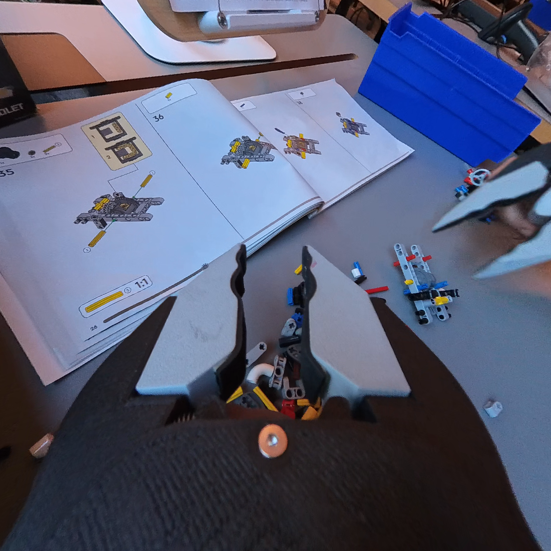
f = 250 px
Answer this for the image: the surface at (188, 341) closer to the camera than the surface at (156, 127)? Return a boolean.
True
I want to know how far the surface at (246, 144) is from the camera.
25.1 cm
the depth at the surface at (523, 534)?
4.3 cm
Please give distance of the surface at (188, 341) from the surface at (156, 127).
24.9 cm
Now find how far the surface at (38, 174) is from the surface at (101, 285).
11.3 cm
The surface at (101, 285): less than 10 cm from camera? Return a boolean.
False
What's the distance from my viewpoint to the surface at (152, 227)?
20.6 cm
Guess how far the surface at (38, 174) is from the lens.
19.7 cm
